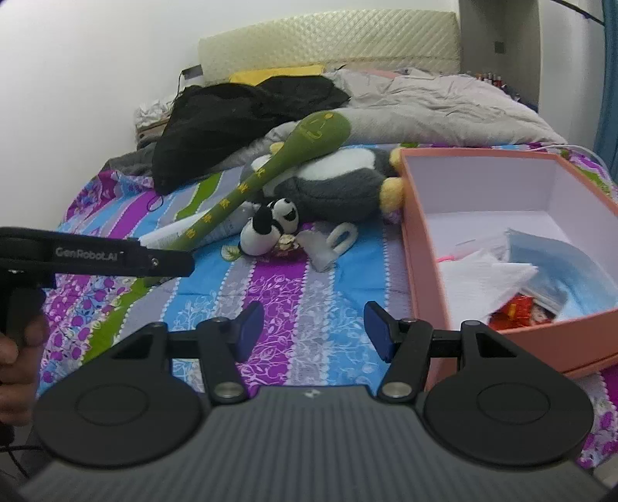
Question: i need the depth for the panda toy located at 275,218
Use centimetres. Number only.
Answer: 42.9

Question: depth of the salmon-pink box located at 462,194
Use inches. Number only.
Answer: 17.1

